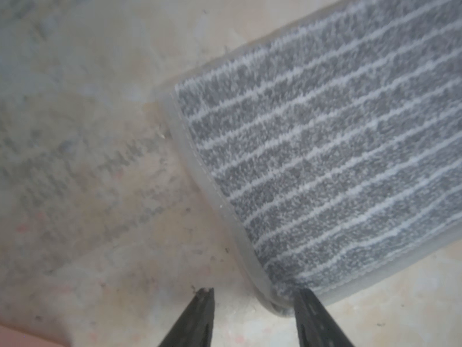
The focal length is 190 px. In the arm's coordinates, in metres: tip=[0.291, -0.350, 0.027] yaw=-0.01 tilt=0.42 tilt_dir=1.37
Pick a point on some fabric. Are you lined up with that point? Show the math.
Fabric: at (353, 128)
Where the gripper would land: (244, 278)
Gap right in the picture ≈ 0.053 m
Gap up in the picture ≈ 0.073 m
Picture right, in the arm's axes = (cos(yaw), sin(yaw)) = (cos(-0.01), sin(-0.01)) = (1.000, -0.010)
Picture up, in the arm's axes = (-sin(yaw), cos(yaw)) = (0.010, 1.000)
Move = gap right * picture right + gap up * picture up = 0.053 * (1.000, -0.010) + 0.073 * (0.010, 1.000) = (0.054, 0.072) m
Target = tip + move = (0.291, -0.350) + (0.054, 0.072) = (0.345, -0.278) m
Length of the move = sqrt(0.054^2 + 0.072^2) = 0.090 m
Lined up (within 0.02 m)? 0.090 >= 0.02, so no
